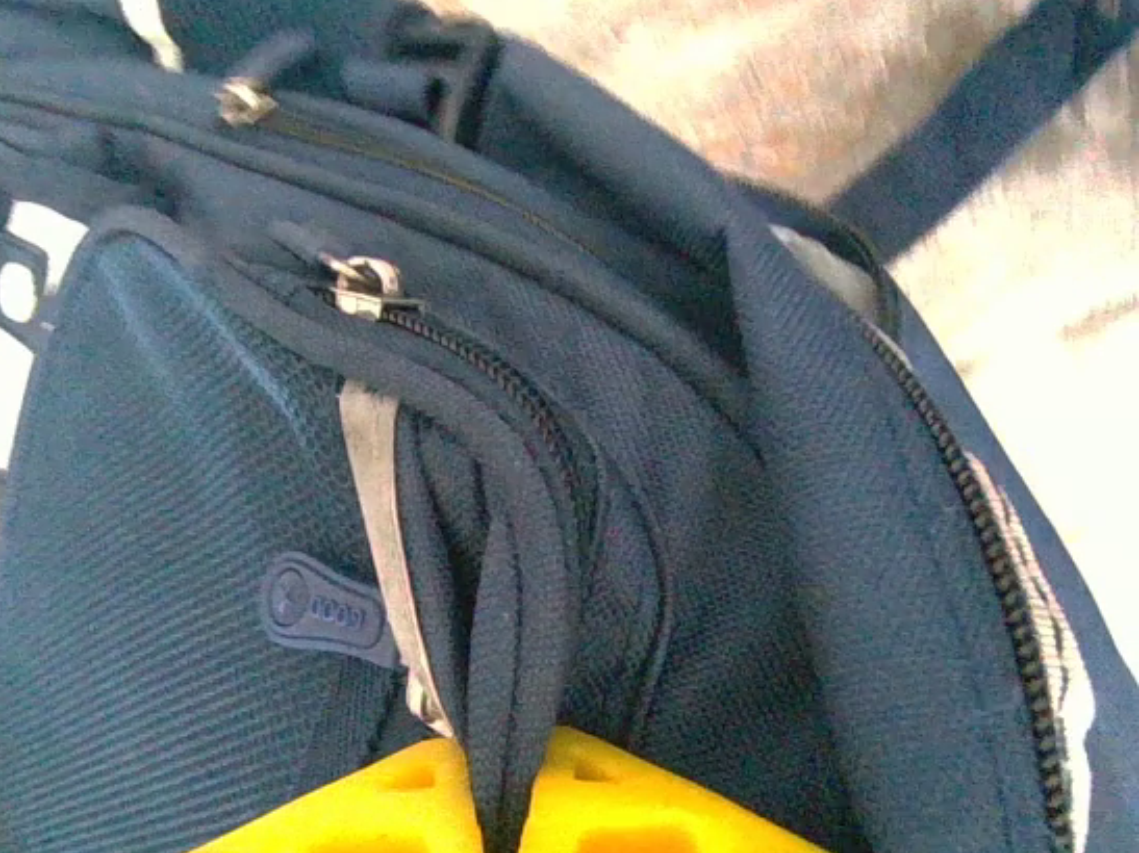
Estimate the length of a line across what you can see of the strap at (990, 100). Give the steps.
Physical span ≈ 2.3 cm
Endpoints: (965, 74), (1028, 139)
Apparent span = sqrt((1028 - 965)^2 + (139 - 74)^2) = 91 px
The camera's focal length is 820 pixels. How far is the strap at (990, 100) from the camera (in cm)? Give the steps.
Distance from the camera = focal length * physical span / apparent span = 820 * 2.3 / 91 = 20.7 cm
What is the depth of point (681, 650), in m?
0.100
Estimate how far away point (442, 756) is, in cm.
8.4
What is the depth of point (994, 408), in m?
0.201
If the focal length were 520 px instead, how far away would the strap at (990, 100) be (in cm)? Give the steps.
Distance from the camera = focal length * physical span / apparent span = 520 * 2.3 / 91 = 13.1 cm
